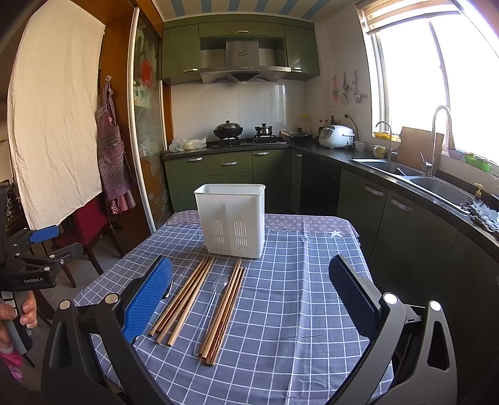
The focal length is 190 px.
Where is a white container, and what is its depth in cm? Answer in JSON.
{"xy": [231, 210], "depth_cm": 38.4}
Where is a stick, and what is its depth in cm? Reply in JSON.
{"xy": [175, 332], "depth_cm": 24.6}
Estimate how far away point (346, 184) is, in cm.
102.9
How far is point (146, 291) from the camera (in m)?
0.077
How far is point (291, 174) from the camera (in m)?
1.966
